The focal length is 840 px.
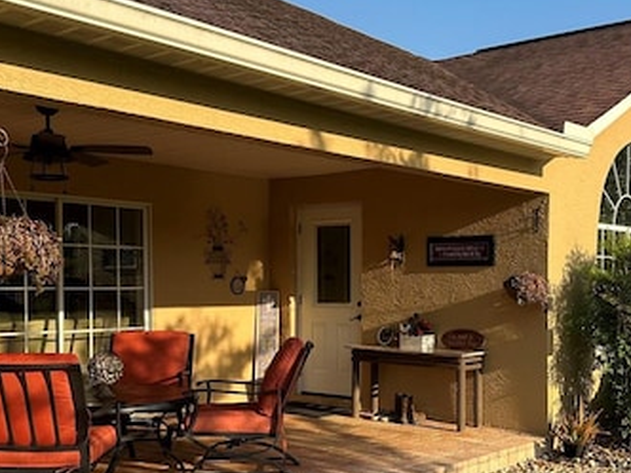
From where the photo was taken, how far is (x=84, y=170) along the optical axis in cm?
904

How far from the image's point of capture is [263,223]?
10.9 metres

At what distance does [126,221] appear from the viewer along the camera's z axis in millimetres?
9607

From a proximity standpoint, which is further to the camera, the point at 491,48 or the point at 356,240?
the point at 491,48

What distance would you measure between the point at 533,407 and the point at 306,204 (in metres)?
3.87

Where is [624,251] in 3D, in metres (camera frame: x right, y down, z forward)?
(3.10, 0.14, 8.12)

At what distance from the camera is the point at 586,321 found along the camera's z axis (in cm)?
831

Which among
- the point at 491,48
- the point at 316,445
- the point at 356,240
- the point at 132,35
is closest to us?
the point at 132,35

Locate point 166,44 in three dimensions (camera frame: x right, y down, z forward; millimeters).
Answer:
(-774, -1006, 4640)

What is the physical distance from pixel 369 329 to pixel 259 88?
4.71 meters

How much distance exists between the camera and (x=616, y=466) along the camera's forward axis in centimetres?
752

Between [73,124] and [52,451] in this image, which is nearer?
[52,451]

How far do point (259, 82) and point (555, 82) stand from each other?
5.98 meters

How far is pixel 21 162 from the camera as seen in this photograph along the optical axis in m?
8.60

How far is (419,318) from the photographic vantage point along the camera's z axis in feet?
30.4

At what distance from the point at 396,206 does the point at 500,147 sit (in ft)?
6.81

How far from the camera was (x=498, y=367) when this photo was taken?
863 cm

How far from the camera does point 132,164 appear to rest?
952 centimetres

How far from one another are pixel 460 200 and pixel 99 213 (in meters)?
3.89

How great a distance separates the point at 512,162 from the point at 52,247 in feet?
15.6

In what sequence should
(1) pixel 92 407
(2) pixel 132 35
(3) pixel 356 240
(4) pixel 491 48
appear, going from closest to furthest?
(2) pixel 132 35, (1) pixel 92 407, (3) pixel 356 240, (4) pixel 491 48

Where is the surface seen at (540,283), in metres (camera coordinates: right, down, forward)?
(2.24, 0.47, 8.11)

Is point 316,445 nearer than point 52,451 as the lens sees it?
No
